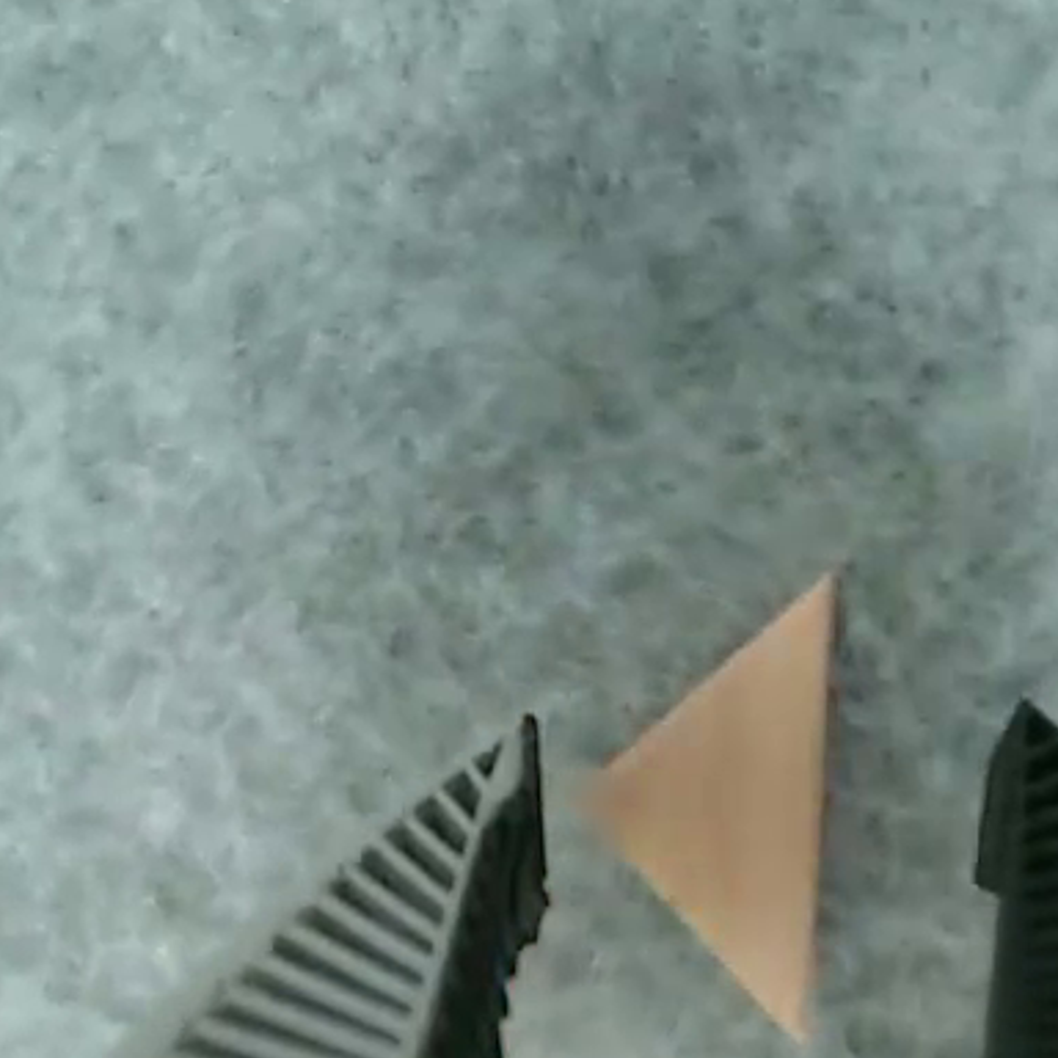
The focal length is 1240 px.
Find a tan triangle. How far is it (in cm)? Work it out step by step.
Pixel: (739, 794)
Opposite edges: (583, 793), (822, 807)
Apparent size = sqrt((822 - 583)**2 + (807 - 793)**2) = 239 px
Real size ~ 2.6 cm
Distance from the camera = focal length * real size / apparent size = 1240 * 2.6 / 239 = 13.5 cm
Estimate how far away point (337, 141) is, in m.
0.135
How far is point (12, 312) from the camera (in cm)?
13.9
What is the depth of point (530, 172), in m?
0.134
